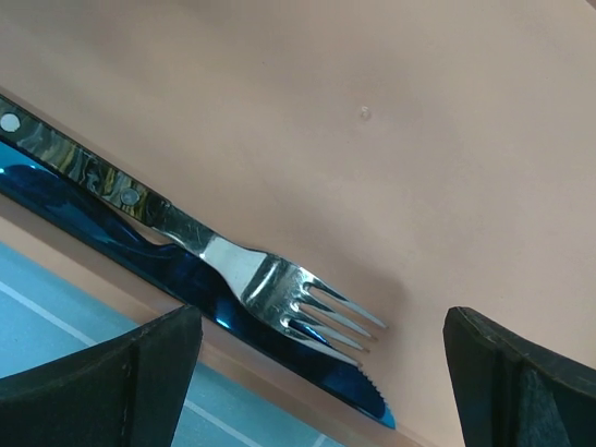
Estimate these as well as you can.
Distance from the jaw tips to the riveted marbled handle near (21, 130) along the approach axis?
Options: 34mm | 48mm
48mm
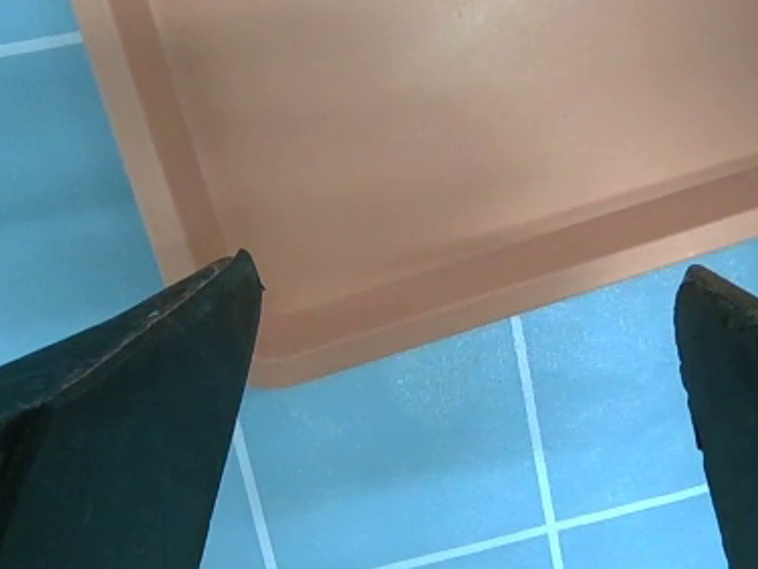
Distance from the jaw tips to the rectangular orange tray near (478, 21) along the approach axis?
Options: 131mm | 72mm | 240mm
72mm
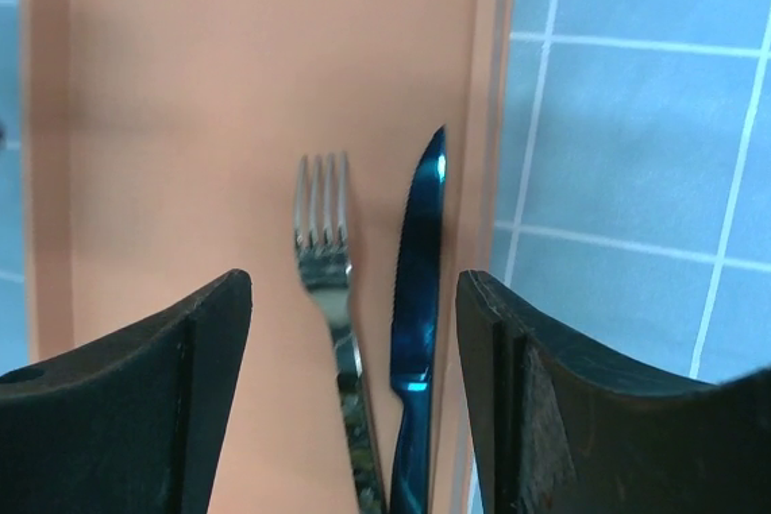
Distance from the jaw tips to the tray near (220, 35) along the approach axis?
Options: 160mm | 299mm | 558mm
160mm
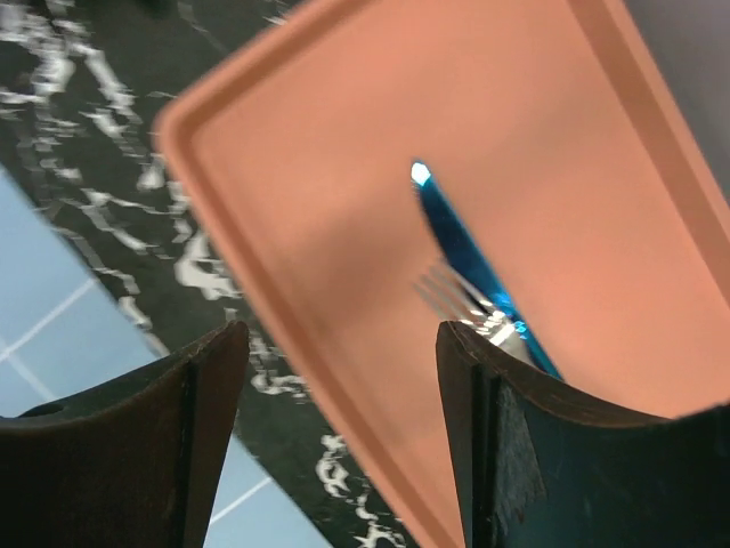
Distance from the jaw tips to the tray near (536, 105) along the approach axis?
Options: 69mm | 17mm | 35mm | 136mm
136mm
